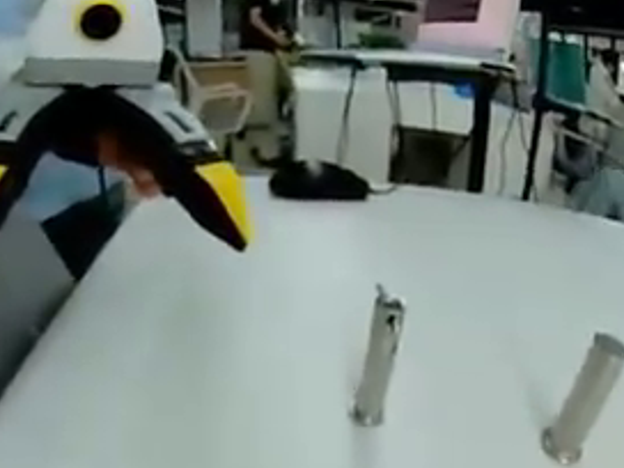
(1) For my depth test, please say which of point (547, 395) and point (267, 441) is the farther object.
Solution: Point (547, 395).
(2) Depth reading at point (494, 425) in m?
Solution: About 0.227 m.
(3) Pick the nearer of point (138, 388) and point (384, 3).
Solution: Point (138, 388).
